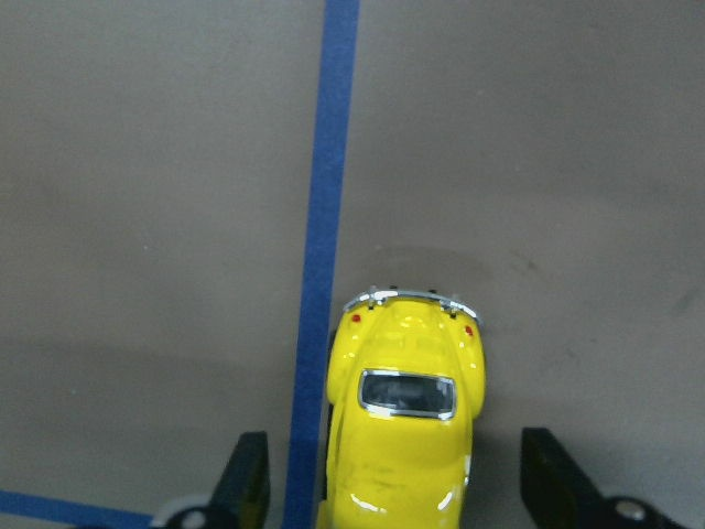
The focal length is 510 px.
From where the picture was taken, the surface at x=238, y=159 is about 161 millimetres away.
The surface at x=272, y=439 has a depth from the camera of 179 millimetres.
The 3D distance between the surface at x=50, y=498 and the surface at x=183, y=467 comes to 56 millimetres.
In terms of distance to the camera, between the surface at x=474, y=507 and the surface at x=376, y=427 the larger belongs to the surface at x=474, y=507.
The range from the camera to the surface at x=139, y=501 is 189 millimetres.
